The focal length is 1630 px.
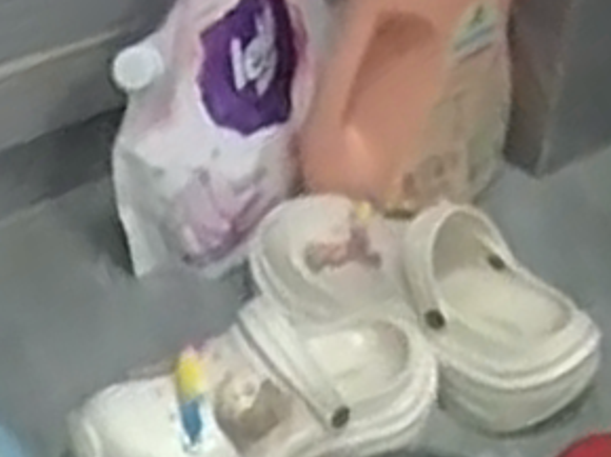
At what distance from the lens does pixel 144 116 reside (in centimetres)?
117.6

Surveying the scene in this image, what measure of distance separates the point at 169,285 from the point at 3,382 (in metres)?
0.153

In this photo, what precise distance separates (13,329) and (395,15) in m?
0.378

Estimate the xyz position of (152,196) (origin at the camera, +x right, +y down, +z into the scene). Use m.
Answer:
(-0.114, -0.024, 1.219)

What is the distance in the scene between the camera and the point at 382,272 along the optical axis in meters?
1.176

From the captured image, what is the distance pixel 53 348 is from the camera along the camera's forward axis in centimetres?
117.4

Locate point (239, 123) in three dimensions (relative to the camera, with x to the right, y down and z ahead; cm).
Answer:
(-5.1, -8.1, 125.1)

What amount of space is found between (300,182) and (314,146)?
0.111 ft

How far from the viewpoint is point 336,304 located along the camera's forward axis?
1172 millimetres

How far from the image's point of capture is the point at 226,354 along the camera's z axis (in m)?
1.077

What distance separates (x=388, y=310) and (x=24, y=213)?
0.310 meters

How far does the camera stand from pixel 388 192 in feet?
4.221

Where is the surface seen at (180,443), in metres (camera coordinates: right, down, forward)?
(-0.081, 0.139, 1.053)

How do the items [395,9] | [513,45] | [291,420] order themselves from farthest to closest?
[513,45] → [395,9] → [291,420]

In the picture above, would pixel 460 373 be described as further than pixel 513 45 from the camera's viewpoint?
No

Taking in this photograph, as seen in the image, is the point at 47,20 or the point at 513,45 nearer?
the point at 47,20

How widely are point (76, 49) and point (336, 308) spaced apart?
28.4 cm

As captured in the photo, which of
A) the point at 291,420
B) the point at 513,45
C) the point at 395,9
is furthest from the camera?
the point at 513,45

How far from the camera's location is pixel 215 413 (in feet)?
3.474

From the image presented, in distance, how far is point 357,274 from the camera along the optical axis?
1.183m

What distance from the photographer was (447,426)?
3.885 feet

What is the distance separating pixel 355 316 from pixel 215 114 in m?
0.197
